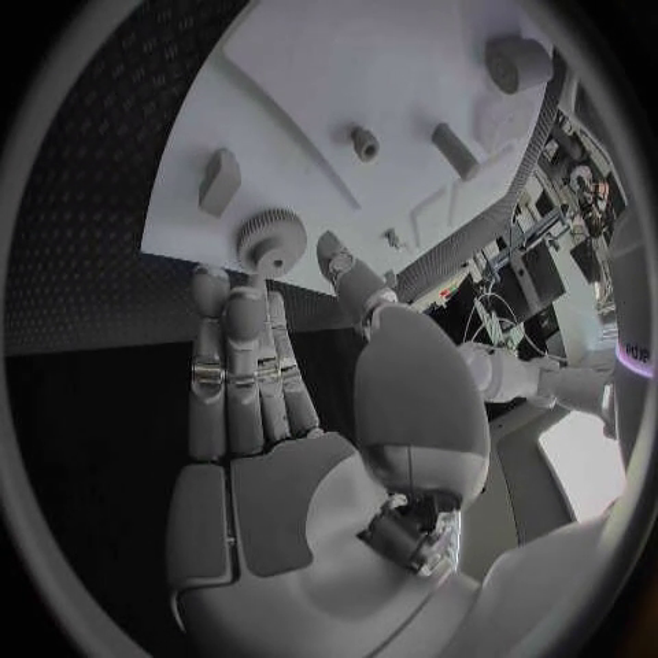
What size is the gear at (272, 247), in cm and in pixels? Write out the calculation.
Actual size: about 4.9 cm
Opposite edges: (272, 209), (272, 278)
Apparent size = 278 - 209 = 69 px
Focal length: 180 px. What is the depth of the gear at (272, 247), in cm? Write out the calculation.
Distance from the camera = focal length * actual size / apparent size = 180 * 4.9 / 69 = 12.8 cm
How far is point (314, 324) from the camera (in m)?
0.42
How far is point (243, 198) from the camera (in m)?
0.10
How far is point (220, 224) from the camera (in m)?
0.11
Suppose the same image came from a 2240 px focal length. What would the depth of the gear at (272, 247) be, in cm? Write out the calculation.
Distance from the camera = focal length * actual size / apparent size = 2240 * 4.9 / 69 = 159.1 cm
